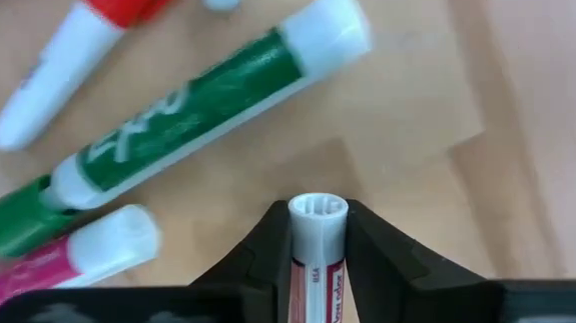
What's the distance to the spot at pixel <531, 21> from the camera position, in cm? 9.5 cm
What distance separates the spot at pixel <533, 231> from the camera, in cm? 11.7 cm
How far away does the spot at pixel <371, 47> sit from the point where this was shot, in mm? 96 mm
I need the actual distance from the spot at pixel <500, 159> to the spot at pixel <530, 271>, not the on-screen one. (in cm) 5.0 cm
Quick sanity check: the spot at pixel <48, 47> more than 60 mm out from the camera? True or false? true
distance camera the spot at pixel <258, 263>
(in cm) 6.5 cm
